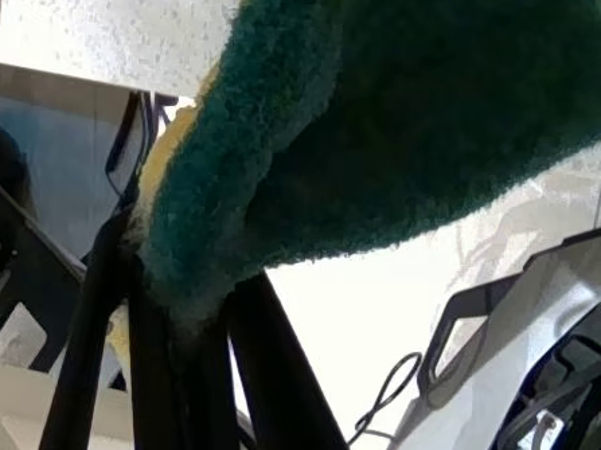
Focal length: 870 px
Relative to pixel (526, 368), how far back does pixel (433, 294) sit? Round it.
Around 40 cm.
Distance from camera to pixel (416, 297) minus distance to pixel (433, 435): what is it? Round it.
Around 34 cm.
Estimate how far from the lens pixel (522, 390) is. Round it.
Around 104 cm.
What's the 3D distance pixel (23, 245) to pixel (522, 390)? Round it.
Around 64 cm.
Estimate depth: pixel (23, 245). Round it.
Around 61 cm.
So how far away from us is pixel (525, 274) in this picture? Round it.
Around 102 cm.
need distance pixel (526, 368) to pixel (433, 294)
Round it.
Around 40 cm.
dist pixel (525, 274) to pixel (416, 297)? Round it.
Around 45 cm.
